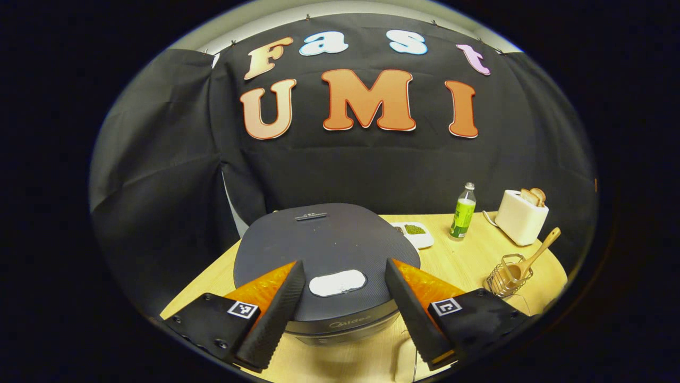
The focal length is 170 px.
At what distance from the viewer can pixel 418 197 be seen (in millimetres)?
654

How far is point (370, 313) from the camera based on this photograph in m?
0.106

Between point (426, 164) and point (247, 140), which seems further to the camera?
point (247, 140)

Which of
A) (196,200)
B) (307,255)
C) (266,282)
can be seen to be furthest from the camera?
(196,200)

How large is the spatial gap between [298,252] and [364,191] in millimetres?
552

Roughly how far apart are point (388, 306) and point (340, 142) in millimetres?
622

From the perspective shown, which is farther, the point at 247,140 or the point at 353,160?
the point at 247,140

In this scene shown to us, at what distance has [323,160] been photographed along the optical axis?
0.684 metres

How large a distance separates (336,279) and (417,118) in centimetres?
62.6

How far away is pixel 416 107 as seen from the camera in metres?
0.502

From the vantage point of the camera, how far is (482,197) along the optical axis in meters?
0.584

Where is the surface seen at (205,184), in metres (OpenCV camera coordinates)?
(-0.731, -0.066, 0.703)

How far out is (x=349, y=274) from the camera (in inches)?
5.48

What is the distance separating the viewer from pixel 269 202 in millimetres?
951

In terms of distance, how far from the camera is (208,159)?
70.6cm

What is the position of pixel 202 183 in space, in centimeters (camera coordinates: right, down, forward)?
(-73.7, -6.8, 67.7)

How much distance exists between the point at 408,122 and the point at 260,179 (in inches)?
31.51

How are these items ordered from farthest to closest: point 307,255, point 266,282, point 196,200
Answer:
1. point 196,200
2. point 307,255
3. point 266,282

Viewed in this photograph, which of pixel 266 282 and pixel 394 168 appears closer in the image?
pixel 266 282

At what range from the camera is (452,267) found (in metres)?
0.339

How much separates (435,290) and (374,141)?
23.64 inches

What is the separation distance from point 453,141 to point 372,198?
430 millimetres

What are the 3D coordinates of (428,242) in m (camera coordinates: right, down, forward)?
(0.270, 0.166, 0.459)
